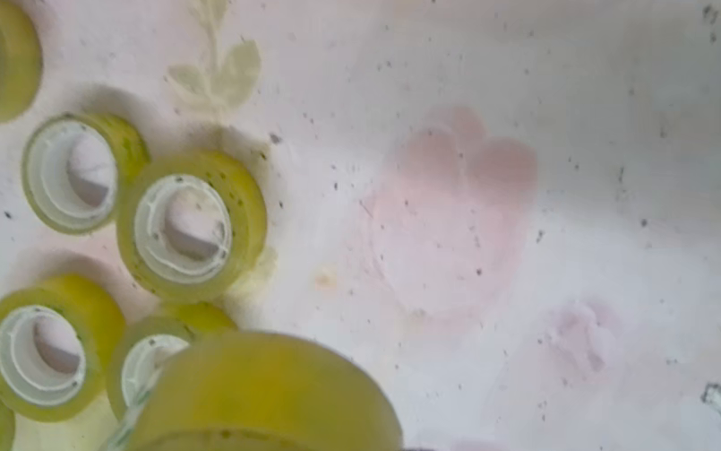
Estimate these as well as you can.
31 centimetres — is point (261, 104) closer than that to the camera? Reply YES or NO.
YES

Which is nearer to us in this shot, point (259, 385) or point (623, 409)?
Point (259, 385)

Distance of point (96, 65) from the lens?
21.9 centimetres

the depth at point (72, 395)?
22.6 centimetres

